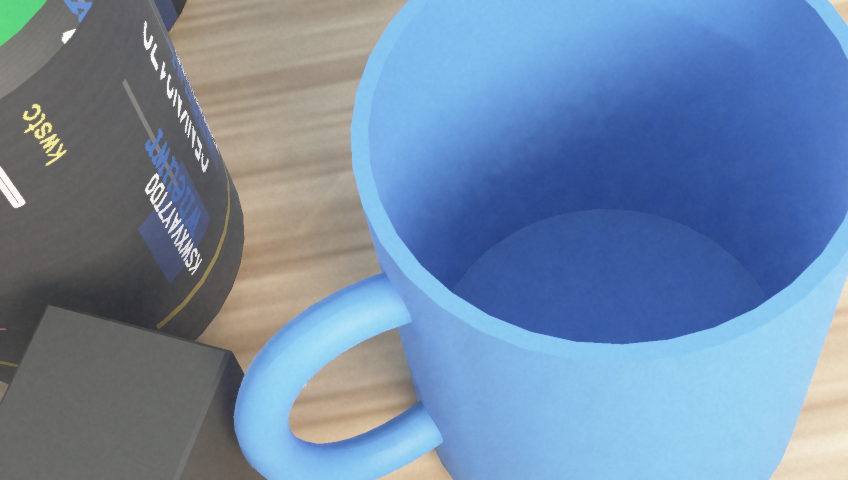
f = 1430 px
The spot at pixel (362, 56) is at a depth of 15.1 in.
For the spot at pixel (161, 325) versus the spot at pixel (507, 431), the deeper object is the spot at pixel (161, 325).
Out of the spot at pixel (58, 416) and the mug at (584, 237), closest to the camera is the spot at pixel (58, 416).
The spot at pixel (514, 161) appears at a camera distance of 12.6 in.
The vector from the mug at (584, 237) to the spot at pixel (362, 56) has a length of 3.2 in.
